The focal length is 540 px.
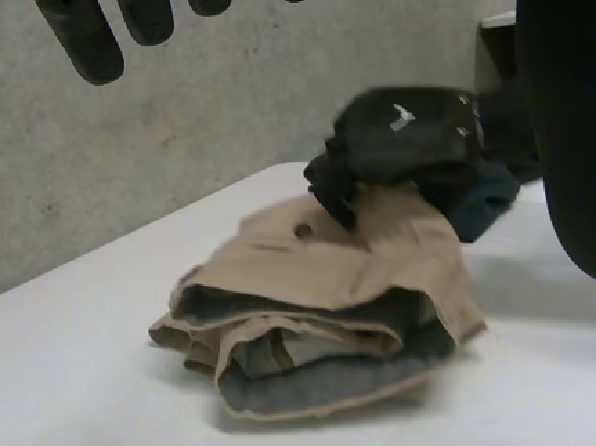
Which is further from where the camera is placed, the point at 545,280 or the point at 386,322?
the point at 545,280

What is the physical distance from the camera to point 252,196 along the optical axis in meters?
0.846

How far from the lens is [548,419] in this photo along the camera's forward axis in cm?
32.2

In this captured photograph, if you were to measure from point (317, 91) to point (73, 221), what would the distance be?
56.2 centimetres

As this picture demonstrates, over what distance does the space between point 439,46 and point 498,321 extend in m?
1.220

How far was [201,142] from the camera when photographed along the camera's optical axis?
88.6 cm

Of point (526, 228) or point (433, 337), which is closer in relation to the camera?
point (433, 337)

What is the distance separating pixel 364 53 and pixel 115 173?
0.675 m

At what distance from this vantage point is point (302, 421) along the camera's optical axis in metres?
0.360

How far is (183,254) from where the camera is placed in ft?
2.209

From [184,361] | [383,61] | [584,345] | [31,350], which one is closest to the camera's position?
[584,345]

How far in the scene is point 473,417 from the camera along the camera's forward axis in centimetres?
33.4

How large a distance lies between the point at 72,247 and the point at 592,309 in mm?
623

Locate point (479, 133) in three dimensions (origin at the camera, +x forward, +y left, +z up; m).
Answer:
(0.366, -0.124, 0.062)

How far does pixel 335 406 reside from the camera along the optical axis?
1.131 ft

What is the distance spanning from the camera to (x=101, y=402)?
42.0 centimetres

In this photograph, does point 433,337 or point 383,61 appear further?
point 383,61

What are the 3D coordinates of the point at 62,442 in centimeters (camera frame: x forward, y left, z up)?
(38.4, 16.2, -15.2)

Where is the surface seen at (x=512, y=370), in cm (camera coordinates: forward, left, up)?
(36.7, -14.5, -10.0)

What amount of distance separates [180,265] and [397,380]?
36.6 cm

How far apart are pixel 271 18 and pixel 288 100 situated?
15.2 cm

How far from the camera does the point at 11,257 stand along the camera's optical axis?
0.680 metres

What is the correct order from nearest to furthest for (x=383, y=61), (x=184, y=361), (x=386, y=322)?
(x=386, y=322), (x=184, y=361), (x=383, y=61)
